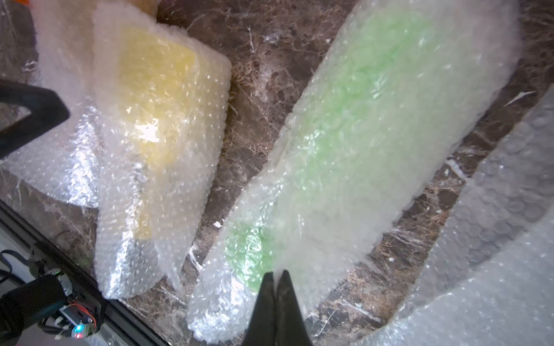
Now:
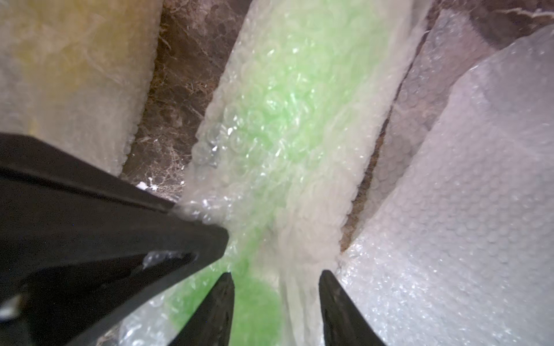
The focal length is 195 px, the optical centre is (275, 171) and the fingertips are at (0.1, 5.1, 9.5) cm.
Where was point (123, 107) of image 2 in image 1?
[204, 171]
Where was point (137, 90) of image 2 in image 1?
[212, 157]
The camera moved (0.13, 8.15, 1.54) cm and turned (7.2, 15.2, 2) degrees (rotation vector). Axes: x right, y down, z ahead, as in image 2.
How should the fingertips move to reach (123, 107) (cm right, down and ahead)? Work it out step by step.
Same point in image 1: (204, 171)
Lens distortion: small
Without the rotation = (204, 171) rotated by (-7.2, -15.2, -2) degrees = (137, 202)
Parallax in y = 202 - 107 = 95 px
Pixels from centre = 202 - 171 = 31 px
Depth = (focal length · move down - pixels from centre · move ahead) / parallax = (195 · 8.15 - 31 · 1.54) / 95 = (1589.25 - 47.74) / 95 = 1541.51 / 95 = 16.2 cm
Right of the camera ≈ -12.7 cm
Down from the camera ≈ -5.0 cm
From the fingertips = (right, down, depth) - fingertips = (-12.7, -5.0, 16.2) - (0.1, 5.1, 9.5) = (-12.8, -10.1, 6.7) cm
Between the fingers? no
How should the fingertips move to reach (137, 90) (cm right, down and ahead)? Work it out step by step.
Same point in image 1: (212, 157)
Lens distortion: small
Without the rotation = (212, 157) rotated by (-7.2, -15.2, -2) degrees = (148, 185)
Parallax in y = 185 - 90 = 95 px
Pixels from centre = 185 - 171 = 14 px
Depth = (focal length · move down - pixels from centre · move ahead) / parallax = (195 · 8.15 - 14 · 1.54) / 95 = (1589.25 - 21.56) / 95 = 1567.69 / 95 = 16.5 cm
Right of the camera ≈ -11.8 cm
Down from the camera ≈ -6.5 cm
From the fingertips = (right, down, depth) - fingertips = (-11.8, -6.5, 16.5) - (0.1, 5.1, 9.5) = (-11.9, -11.6, 7.0) cm
Between the fingers? no
